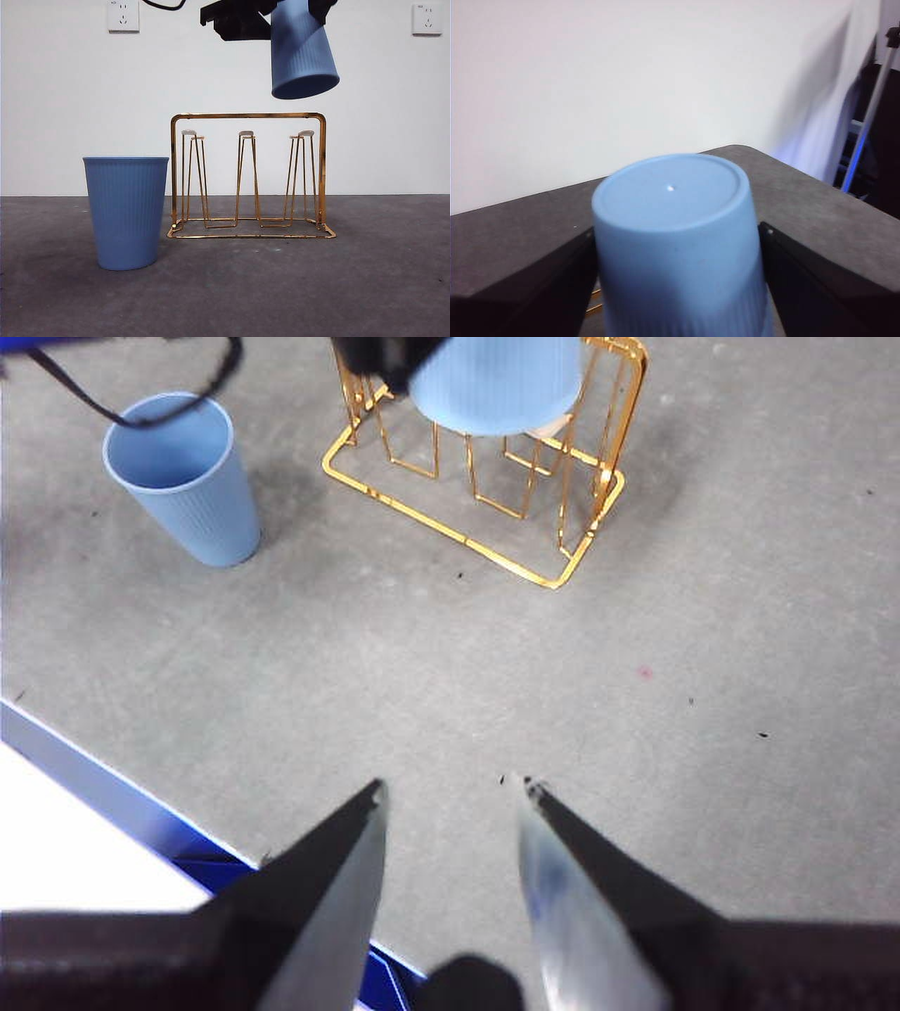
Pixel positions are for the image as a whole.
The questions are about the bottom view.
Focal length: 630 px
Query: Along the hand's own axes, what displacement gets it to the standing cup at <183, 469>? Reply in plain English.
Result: The fingertips will meet the standing cup at <183, 469> after a gripper-frame move of 20.2 centimeters left, 4.2 centimeters up and 38.2 centimeters forward.
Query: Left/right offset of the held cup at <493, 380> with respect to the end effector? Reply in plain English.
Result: The side-to-side move that centers the gripper on the held cup at <493, 380> is 1.5 centimeters right.
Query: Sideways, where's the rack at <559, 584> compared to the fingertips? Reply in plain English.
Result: For the fingers to line up with the rack at <559, 584>, the hand should shift 7.5 centimeters right.
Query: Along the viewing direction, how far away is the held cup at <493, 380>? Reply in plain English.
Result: Measured from the camera, the held cup at <493, 380> is 30.3 centimeters away.
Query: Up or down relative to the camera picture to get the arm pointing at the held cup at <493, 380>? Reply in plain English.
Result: As shown by the wrist cam, the gripper reaches the held cup at <493, 380> in aim by moving up.
